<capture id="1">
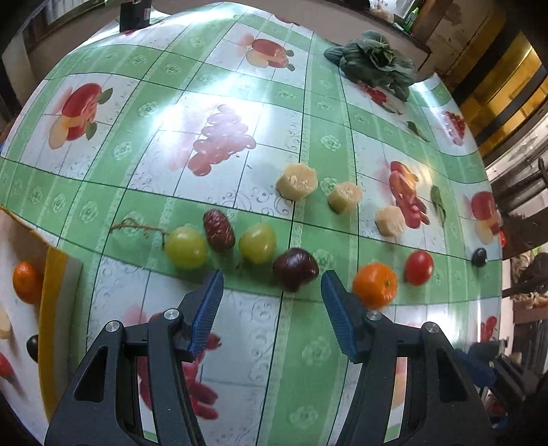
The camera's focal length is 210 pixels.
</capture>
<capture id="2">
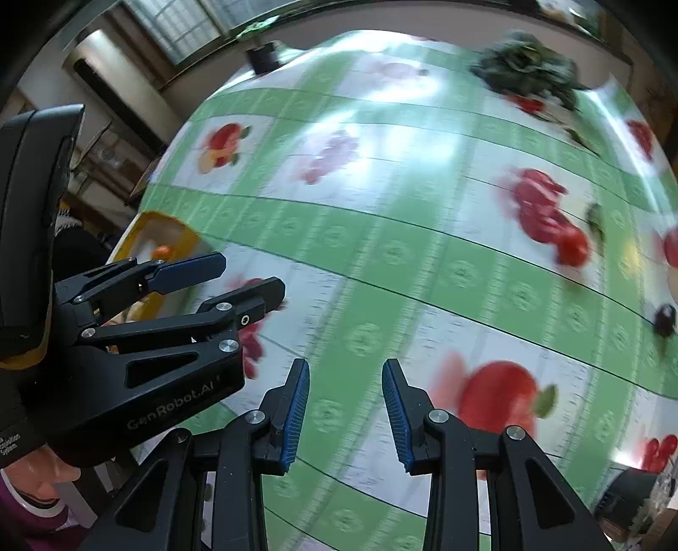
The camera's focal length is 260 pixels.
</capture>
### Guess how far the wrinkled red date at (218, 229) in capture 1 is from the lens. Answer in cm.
approx. 13.3 centimetres

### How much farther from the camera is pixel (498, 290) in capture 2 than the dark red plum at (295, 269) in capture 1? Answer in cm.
3.2 centimetres

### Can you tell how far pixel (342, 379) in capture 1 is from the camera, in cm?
approx. 12.6 centimetres

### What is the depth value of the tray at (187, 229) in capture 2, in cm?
approx. 22.2 centimetres

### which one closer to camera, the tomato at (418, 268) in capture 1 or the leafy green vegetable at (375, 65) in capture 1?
the tomato

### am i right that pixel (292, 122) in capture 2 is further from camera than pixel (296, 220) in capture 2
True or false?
true

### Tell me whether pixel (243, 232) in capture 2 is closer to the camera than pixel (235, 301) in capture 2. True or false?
false

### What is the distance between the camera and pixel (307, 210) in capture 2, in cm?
approx. 23.4 centimetres

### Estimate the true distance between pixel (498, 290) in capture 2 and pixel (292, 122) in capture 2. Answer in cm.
approx. 32.6 centimetres

